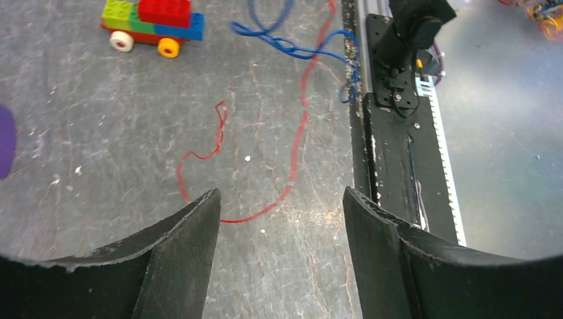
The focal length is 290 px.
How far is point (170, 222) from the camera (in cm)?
9.9
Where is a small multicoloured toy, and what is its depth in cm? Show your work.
Location: (159, 22)
Edges: (107, 29), (204, 29)
Size in pixels = 204 - 107 = 97 px
True size ≈ 13.3 cm
Distance from the camera = focal length * true size / size in pixels = 290 * 13.3 / 97 = 39.8 cm
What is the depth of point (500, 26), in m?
0.598
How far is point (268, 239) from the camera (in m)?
0.353
